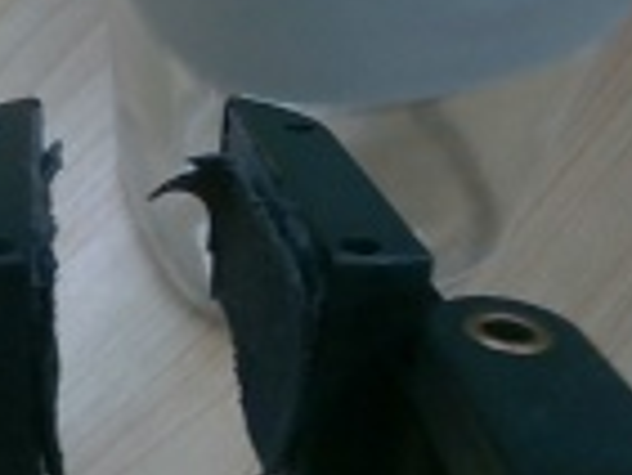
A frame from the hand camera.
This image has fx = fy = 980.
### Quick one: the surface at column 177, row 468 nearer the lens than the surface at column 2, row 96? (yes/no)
Yes

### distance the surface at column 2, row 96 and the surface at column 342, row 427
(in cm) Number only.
15.8

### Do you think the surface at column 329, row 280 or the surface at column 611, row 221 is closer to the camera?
surface at column 329, row 280

